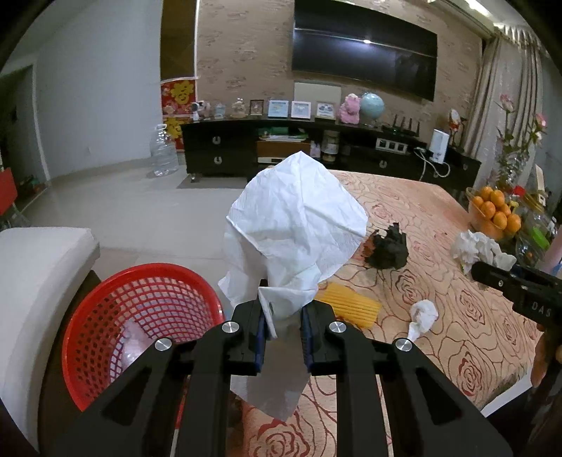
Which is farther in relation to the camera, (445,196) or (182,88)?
(182,88)

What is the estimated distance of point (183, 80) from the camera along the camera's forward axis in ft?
4.321

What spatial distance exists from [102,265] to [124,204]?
624 millimetres

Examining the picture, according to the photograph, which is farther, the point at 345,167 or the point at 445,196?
the point at 345,167

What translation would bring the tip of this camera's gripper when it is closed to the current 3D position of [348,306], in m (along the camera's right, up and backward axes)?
(0.087, -0.057, -0.127)

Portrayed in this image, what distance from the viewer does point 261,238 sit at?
0.366 ft

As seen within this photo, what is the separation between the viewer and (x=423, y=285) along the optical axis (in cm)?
30.2

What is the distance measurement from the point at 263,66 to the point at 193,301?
5.718ft

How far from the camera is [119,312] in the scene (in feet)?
0.738

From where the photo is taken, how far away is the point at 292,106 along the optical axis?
1230mm

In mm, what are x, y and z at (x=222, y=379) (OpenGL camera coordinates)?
(-18, -43, -53)

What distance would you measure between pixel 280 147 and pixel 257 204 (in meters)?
1.369

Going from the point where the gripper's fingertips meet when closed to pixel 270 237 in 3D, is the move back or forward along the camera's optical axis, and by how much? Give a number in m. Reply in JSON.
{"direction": "back", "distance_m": 0.021}

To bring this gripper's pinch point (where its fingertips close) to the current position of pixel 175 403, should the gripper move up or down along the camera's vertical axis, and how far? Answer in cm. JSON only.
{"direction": "down", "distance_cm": 2.3}

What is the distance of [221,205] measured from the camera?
124.2 cm

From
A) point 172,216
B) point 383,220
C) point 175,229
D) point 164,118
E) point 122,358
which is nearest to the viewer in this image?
point 122,358

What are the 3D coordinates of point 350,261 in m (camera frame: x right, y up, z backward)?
(0.114, -0.045, -0.347)

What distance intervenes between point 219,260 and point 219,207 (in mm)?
433

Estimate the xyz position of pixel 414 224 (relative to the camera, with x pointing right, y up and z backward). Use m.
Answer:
(0.316, 0.022, -0.445)

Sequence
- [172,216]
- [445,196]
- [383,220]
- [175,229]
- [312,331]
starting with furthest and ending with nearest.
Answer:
[172,216] > [175,229] > [445,196] > [383,220] > [312,331]

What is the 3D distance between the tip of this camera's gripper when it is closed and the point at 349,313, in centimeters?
16.1

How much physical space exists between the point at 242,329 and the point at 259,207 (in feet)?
0.214

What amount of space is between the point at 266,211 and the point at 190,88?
1.873 metres

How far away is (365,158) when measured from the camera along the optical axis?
128.1 cm

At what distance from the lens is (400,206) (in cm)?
50.9

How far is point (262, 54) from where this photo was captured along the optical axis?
4.078 feet

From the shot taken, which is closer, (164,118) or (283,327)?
(283,327)
